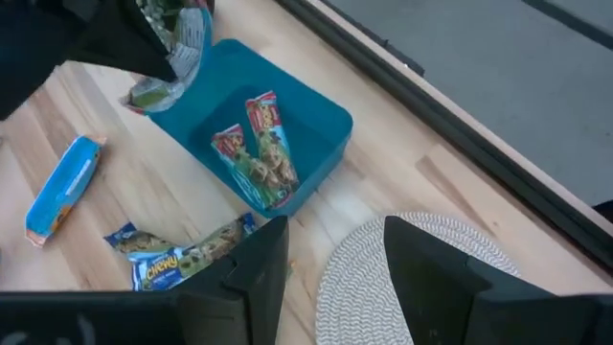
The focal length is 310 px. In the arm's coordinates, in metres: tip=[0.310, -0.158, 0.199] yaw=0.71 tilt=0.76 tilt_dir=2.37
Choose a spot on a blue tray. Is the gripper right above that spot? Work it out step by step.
Blue tray: at (237, 75)
Where the gripper would land: (337, 277)
Offset right in the picture ≈ -0.115 m
Offset up in the picture ≈ 0.235 m
Picture right, in the arm's axes = (cos(yaw), sin(yaw)) = (cos(0.71), sin(0.71)) = (0.758, 0.652)
Picture up, in the arm's axes = (-sin(yaw), cos(yaw)) = (-0.652, 0.758)
Move = offset right × picture right + offset up × picture up = -0.115 × (0.758, 0.652) + 0.235 × (-0.652, 0.758) = (-0.240, 0.103) m
New position = tip + move = (0.310, -0.158) + (-0.240, 0.103) = (0.070, -0.055) m
Length of the move = √((-0.240)² + 0.103²) = 0.261 m
Lined up (within 0.02 m)? 0.261 ≥ 0.02, so no
